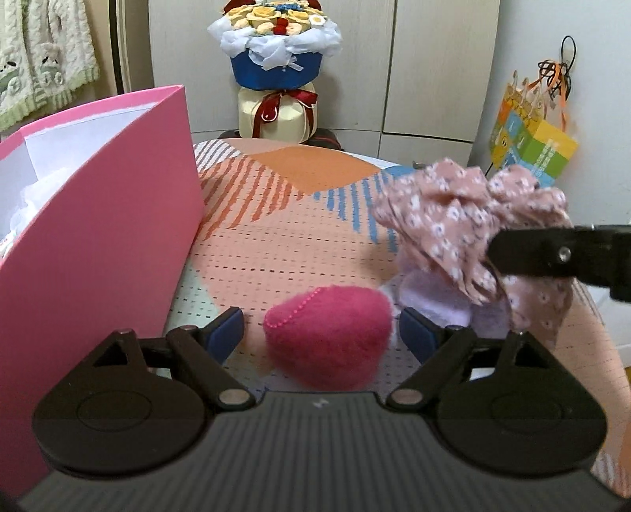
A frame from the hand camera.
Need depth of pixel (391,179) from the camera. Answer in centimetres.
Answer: ~31.8 cm
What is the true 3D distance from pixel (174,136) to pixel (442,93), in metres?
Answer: ~0.857 m
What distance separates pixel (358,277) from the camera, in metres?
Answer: ~0.192 m
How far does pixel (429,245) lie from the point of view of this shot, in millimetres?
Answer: ~104 mm
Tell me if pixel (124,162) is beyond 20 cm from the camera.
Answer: no
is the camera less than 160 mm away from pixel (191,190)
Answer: no
